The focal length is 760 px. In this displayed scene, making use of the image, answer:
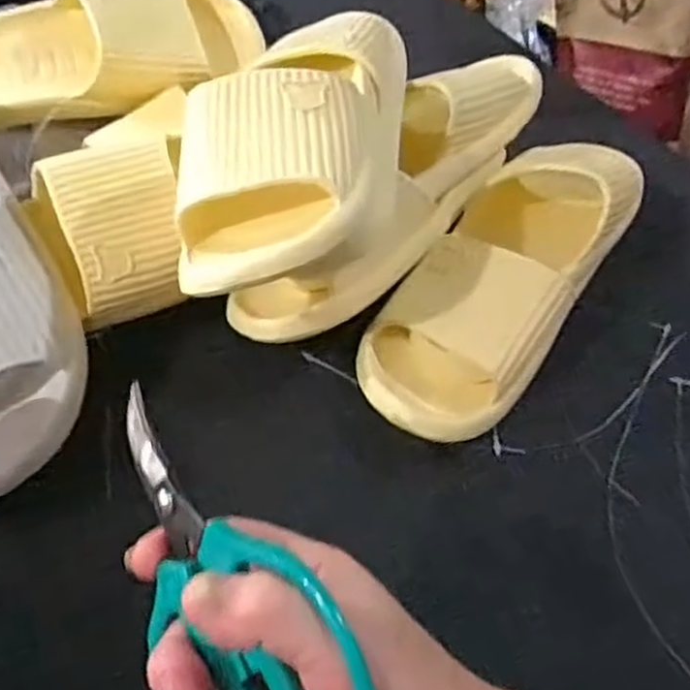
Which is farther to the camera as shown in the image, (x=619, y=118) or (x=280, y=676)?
(x=619, y=118)

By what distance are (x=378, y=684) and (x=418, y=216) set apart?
1.046ft

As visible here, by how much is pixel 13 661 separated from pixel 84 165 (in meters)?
0.279

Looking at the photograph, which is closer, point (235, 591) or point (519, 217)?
point (235, 591)

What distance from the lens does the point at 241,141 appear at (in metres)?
0.401

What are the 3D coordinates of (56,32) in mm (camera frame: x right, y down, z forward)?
(-218, -237, 571)

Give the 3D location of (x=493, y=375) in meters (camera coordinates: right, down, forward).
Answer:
(0.088, 0.018, 0.445)

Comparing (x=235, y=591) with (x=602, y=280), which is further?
(x=602, y=280)

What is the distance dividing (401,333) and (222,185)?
6.04 inches

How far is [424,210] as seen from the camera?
0.502m

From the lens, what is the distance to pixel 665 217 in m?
0.732

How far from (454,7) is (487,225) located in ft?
2.352

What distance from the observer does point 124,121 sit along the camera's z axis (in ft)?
1.793

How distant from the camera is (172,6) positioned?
1.828ft

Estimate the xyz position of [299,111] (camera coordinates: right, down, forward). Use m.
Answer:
(-0.024, -0.122, 0.395)

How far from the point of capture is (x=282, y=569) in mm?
253

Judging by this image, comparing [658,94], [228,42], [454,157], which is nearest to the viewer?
[454,157]

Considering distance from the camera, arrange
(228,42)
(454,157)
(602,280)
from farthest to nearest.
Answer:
1. (602,280)
2. (228,42)
3. (454,157)

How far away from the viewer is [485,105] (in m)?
0.521

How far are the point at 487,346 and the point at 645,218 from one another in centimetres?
39.7

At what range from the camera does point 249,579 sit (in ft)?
0.816

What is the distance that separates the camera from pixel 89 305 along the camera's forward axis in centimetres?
46.0

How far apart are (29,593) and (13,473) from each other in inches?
2.58
